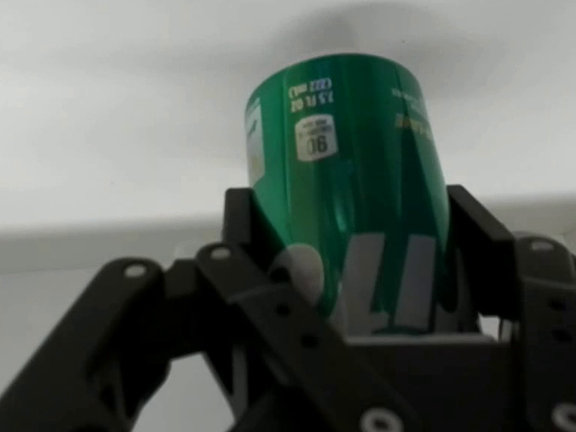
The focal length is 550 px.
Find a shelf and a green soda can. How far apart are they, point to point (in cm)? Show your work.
Shelf: pixel (24, 83), depth ≈ 23.9 cm
Green soda can: pixel (349, 194), depth ≈ 13.1 cm
Offset in the image plane ≈ 12.8 cm
Depth offset = 23.9 - 13.1 = 10.8 cm
Straight-line distance = sqrt(offset in the image plane^2 + depth offset^2) = sqrt(12.8^2 + 10.8^2) = 16.7 cm
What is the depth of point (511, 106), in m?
0.284
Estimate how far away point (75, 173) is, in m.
0.308
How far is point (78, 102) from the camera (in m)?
0.253
